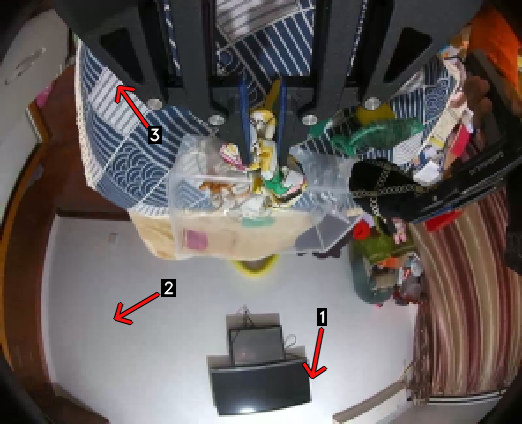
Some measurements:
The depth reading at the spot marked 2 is 1.08 m.
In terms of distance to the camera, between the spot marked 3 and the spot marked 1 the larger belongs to the spot marked 1.
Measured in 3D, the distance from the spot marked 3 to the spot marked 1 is 1.89 m.
